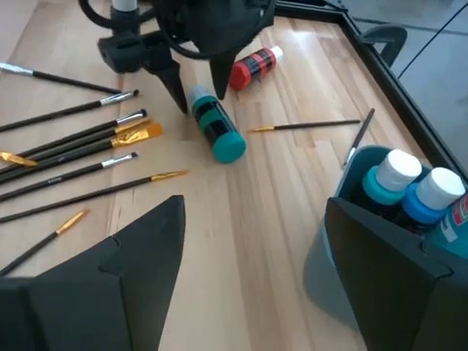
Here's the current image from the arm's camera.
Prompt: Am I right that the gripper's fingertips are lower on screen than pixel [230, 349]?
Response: No.

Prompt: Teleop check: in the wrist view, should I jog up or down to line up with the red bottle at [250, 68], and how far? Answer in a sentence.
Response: Shift 4.4 centimeters up to line up.

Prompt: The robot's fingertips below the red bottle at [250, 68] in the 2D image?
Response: Yes.

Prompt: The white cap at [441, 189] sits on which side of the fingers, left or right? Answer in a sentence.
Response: For the white cap at [441, 189], it's right.

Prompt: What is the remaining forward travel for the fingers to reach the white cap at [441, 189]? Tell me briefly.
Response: Around 11.7 centimeters to go.

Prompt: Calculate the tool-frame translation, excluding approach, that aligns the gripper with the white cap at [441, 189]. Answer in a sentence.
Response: Go 14.3 centimeters right and 3.4 centimeters down.

